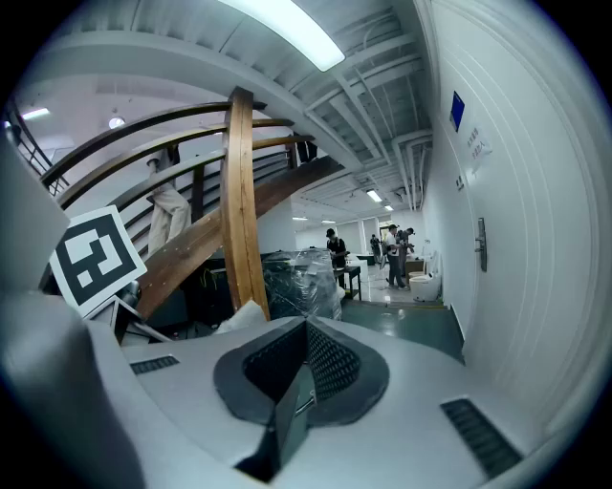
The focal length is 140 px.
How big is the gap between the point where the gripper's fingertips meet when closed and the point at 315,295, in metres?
1.171

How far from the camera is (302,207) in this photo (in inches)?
167.52

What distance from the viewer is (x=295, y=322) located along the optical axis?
97 millimetres

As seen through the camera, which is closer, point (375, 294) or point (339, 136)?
point (339, 136)

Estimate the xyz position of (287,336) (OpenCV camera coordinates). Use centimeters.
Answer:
(-1.1, 5.9, 8.4)

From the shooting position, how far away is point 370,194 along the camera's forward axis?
3.249m

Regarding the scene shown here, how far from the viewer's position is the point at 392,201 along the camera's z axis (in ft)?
13.179

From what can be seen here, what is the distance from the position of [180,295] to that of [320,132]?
2092 millimetres

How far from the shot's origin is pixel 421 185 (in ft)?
8.564

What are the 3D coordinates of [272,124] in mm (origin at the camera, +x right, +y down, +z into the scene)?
(-273, -1002, 974)

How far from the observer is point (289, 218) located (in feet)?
9.657

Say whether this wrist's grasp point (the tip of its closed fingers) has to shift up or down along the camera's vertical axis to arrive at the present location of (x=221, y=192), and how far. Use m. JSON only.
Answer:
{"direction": "up", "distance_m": 0.346}

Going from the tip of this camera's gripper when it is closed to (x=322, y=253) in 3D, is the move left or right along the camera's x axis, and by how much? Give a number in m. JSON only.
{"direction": "right", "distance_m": 0.179}

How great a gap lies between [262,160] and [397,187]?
356.7 centimetres

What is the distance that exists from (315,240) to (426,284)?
325.2 cm

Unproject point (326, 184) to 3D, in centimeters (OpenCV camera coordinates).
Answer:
(46.4, -132.3, 297.9)

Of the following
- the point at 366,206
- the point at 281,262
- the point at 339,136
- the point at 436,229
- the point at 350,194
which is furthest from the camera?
the point at 366,206

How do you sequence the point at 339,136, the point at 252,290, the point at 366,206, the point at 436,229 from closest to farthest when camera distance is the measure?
the point at 252,290, the point at 339,136, the point at 436,229, the point at 366,206

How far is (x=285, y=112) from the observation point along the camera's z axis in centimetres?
102.1

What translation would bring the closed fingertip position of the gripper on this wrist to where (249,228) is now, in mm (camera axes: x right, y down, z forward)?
(-282, -140, 610)

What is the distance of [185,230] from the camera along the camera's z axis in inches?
23.93

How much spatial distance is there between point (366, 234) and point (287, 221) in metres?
2.979

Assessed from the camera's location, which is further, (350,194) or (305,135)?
(350,194)

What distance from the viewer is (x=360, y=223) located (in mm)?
4721

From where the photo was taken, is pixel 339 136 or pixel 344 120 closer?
pixel 344 120

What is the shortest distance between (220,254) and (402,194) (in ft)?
15.424

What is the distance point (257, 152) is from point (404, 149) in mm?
2435
